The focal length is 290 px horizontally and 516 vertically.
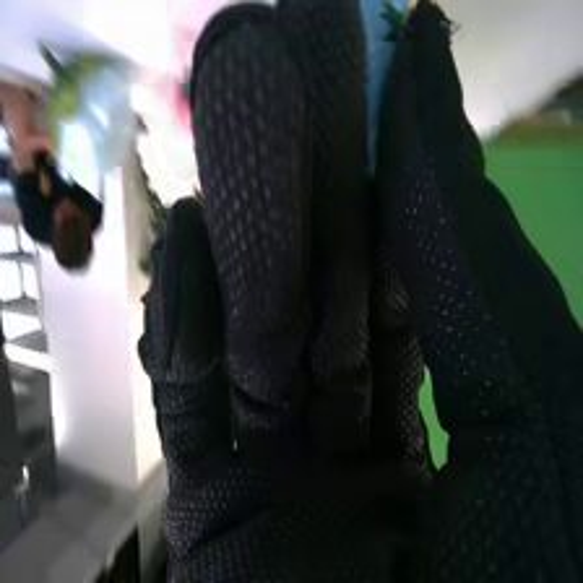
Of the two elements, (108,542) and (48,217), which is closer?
(48,217)

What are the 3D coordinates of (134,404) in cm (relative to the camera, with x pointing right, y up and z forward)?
(-163.3, -65.9, 297.8)

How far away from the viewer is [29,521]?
2888 mm

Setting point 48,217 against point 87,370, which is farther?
point 87,370

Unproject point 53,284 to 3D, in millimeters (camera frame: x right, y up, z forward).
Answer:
(-2468, 27, 2984)

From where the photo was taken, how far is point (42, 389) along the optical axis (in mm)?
3436

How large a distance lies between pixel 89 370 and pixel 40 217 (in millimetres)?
1444

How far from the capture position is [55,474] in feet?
10.807

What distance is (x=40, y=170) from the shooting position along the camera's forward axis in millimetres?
1844

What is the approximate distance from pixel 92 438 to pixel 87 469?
235 millimetres

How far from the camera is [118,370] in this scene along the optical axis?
2.948m

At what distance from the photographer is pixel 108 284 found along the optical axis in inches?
112.84

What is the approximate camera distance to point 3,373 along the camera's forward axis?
725 millimetres

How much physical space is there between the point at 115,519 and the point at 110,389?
0.758 meters

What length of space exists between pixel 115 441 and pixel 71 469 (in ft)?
2.089

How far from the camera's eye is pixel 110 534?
112.42 inches

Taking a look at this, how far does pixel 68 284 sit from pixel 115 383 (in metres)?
0.732

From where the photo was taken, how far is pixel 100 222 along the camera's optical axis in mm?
2053

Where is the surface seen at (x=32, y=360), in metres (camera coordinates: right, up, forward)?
(-3.079, -0.468, 3.427)

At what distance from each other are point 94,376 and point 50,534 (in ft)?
2.949
